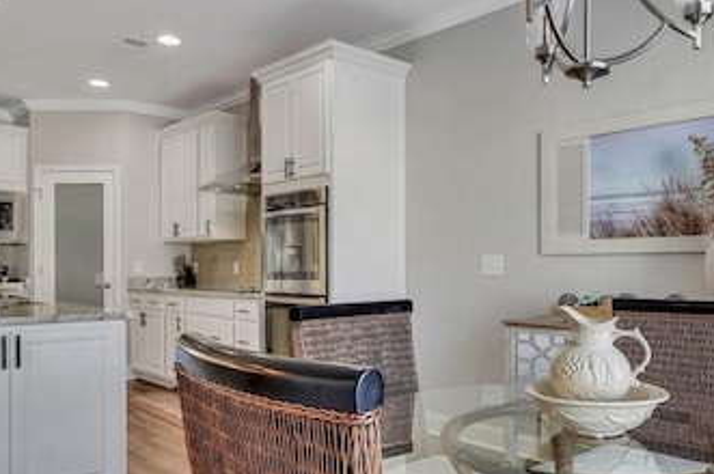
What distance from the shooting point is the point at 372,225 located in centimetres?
397

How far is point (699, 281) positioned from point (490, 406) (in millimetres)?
1366

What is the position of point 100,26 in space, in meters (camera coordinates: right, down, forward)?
(-1.59, -1.32, 4.32)

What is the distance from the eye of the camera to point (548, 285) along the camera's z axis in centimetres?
320

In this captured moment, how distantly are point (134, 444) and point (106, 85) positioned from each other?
315 centimetres

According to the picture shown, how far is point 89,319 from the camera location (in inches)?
112

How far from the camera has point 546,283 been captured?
3206mm

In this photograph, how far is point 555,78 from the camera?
3.23m

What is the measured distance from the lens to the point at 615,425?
134 cm

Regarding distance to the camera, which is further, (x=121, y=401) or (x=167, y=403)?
(x=167, y=403)

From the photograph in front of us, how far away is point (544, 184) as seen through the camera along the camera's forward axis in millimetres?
3239

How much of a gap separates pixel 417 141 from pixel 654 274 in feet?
5.94

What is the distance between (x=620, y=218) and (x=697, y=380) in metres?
1.27

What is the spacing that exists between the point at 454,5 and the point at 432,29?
0.82 feet

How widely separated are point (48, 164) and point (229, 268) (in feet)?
6.11

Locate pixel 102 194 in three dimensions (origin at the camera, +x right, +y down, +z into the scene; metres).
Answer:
(-2.26, -0.36, 6.08)

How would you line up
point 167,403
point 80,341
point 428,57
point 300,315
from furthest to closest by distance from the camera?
point 167,403, point 428,57, point 80,341, point 300,315

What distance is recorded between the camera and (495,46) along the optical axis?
11.7 ft

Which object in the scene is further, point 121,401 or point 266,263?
point 266,263

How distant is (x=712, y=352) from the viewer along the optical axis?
1742 mm

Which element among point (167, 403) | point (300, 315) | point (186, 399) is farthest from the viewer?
point (167, 403)

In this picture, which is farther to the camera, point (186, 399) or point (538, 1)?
point (538, 1)

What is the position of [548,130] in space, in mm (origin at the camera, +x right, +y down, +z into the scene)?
(1034, -563, 3242)
